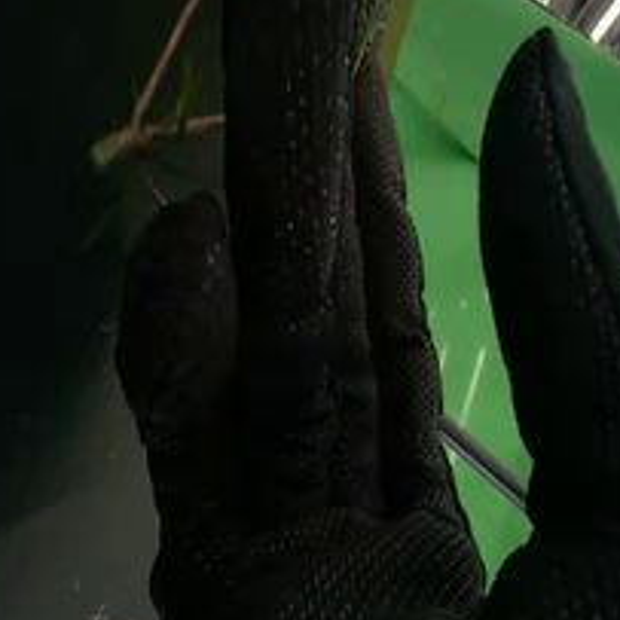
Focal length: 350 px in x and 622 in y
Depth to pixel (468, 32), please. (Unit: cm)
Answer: approximately 117.0 centimetres
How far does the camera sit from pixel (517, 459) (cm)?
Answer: approximately 117.8 centimetres
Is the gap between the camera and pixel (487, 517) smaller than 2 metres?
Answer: yep
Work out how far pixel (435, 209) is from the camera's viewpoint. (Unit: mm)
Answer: approximately 1208 millimetres
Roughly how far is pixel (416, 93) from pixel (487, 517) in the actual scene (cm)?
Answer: approximately 86.5 centimetres
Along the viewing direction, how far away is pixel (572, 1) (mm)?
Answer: approximately 2486 millimetres
